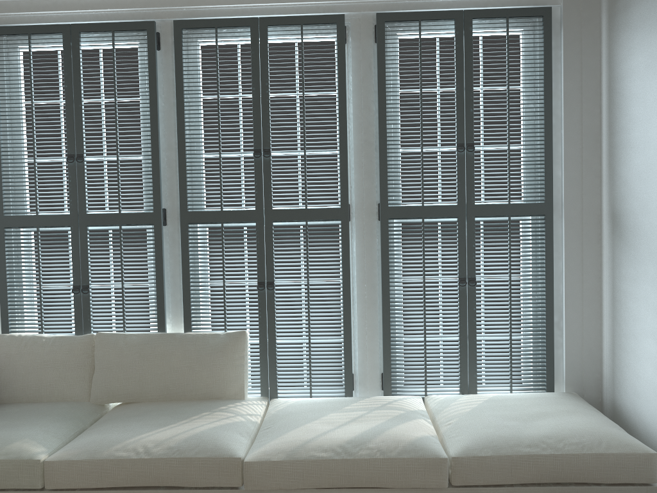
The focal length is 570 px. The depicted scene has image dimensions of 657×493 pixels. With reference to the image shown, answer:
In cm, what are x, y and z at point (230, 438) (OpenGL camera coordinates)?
(-40, -78, -232)

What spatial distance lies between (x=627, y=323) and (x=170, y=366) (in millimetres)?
2159

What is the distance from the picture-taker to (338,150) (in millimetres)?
2861

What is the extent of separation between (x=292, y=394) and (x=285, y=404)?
0.89 ft

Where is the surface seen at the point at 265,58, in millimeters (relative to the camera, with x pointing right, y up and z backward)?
(-317, 942, -2855)

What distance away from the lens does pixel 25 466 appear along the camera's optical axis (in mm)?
2203

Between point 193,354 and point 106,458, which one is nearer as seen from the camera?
point 106,458

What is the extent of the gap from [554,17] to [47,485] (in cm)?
311

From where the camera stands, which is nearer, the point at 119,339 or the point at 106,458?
the point at 106,458

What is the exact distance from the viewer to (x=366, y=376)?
297 centimetres

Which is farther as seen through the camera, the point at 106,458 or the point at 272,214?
the point at 272,214

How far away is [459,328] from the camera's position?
2880 millimetres

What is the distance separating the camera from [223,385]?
2.78 metres

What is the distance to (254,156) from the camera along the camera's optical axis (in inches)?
113

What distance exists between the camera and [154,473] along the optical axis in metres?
2.19

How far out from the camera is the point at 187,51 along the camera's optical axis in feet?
9.67

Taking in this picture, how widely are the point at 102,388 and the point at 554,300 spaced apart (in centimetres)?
231

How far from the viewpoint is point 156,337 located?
2.87m

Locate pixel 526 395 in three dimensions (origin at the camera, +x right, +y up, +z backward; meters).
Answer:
(0.96, -0.72, -2.75)

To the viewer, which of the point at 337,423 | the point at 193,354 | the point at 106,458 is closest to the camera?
the point at 106,458

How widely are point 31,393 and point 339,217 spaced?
1753 mm

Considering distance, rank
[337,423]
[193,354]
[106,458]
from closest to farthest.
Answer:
[106,458] < [337,423] < [193,354]

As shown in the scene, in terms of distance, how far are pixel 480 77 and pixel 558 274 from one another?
108cm
